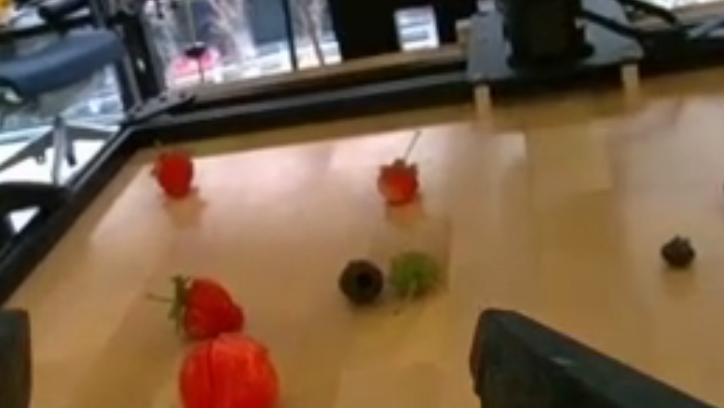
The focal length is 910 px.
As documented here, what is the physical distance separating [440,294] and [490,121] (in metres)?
0.258

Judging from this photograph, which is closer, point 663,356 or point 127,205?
point 663,356

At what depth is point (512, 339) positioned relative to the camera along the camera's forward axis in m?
0.101

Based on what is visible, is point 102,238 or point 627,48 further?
point 627,48

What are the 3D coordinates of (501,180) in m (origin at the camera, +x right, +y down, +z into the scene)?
(0.087, -0.016, 0.624)

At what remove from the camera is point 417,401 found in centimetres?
41.6

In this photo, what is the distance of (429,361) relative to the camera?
17.50 inches

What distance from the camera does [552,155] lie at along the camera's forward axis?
0.643 m

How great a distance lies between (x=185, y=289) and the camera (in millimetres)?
497

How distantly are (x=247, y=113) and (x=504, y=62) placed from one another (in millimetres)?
221

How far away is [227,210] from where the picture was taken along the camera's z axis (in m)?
0.653

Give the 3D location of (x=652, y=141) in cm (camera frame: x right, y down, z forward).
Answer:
(18.4, -4.1, 64.0)

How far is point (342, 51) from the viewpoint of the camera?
1130 millimetres

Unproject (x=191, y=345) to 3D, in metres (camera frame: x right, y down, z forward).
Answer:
(-0.094, 0.078, 0.490)

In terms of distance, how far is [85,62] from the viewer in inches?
108.66

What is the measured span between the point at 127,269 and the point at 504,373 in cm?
51.6

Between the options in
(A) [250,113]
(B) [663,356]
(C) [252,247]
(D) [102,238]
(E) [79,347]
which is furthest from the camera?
(A) [250,113]

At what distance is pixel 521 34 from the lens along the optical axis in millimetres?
749

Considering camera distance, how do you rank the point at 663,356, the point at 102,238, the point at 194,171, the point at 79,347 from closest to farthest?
the point at 663,356, the point at 79,347, the point at 102,238, the point at 194,171

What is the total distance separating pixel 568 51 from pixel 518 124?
0.081m

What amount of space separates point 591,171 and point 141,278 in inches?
11.56

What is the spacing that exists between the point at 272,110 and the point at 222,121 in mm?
48

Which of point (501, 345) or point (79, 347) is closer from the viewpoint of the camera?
point (501, 345)
